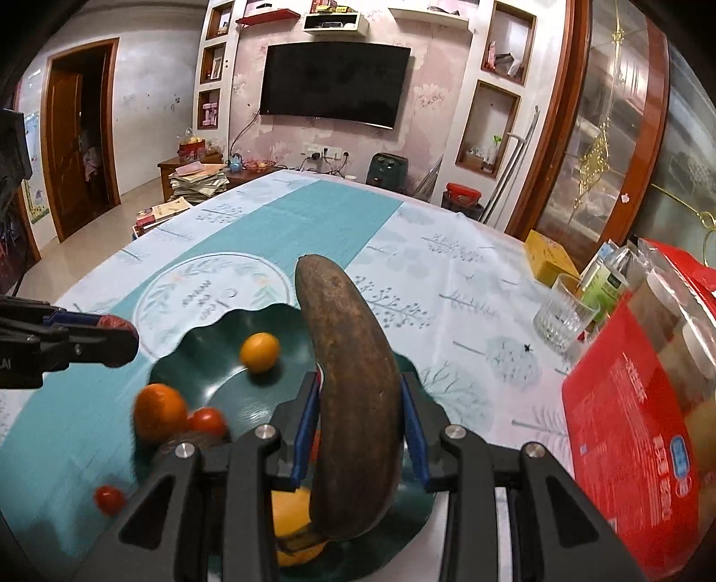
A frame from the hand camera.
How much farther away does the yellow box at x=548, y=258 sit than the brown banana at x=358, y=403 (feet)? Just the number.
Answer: 1.2
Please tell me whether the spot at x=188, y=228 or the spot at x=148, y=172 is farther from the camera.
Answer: spot at x=148, y=172
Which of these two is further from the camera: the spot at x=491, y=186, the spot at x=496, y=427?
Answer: spot at x=491, y=186
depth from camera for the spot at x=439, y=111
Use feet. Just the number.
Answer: 4.6
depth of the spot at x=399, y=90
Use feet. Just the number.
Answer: 4.4
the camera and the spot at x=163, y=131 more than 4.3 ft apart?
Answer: Yes
